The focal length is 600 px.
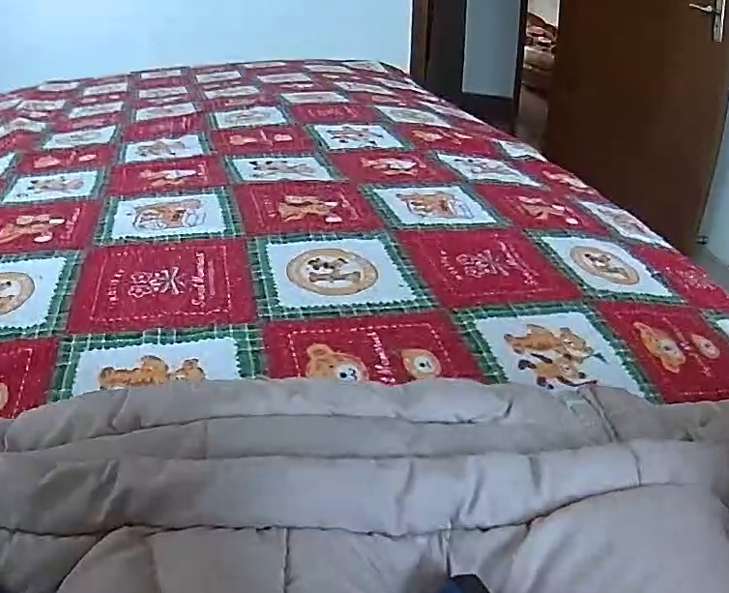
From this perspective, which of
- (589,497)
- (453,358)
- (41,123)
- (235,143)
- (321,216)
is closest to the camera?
(589,497)

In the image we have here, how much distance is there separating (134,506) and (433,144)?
527 millimetres

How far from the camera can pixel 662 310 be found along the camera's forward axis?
1.107ft

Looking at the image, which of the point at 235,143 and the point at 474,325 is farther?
the point at 235,143

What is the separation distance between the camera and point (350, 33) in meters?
1.937

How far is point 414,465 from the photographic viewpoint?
0.391 ft

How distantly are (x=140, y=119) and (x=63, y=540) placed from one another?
63.5 cm

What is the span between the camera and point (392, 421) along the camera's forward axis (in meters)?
0.130

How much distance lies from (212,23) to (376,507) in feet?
6.436

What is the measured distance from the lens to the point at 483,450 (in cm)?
13.2

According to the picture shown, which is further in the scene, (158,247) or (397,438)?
(158,247)

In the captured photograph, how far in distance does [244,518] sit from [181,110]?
664 mm

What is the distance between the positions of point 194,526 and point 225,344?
155mm

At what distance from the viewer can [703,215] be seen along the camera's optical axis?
1832 mm

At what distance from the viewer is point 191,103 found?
722 millimetres

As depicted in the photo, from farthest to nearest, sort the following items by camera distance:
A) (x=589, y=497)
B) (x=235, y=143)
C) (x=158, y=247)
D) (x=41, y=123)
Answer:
(x=41, y=123) → (x=235, y=143) → (x=158, y=247) → (x=589, y=497)

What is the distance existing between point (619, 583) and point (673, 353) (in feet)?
0.745

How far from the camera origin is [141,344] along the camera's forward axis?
251 millimetres

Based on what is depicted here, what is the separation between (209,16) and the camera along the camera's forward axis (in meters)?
1.755

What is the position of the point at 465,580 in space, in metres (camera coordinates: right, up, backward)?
(0.020, -0.049, -0.097)

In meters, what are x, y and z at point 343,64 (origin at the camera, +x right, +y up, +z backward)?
(-0.018, 0.434, -1.060)

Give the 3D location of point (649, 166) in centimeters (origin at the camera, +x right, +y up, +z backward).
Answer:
(108.1, 52.1, -202.6)

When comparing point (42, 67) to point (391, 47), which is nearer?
point (42, 67)
